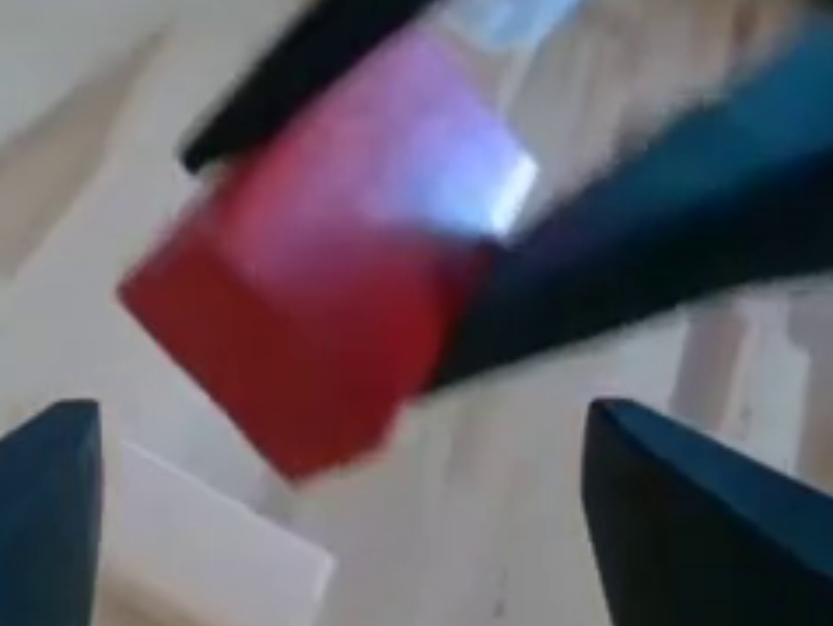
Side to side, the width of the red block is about 3.0 centimetres.
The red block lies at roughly 11.8 centimetres from the camera.
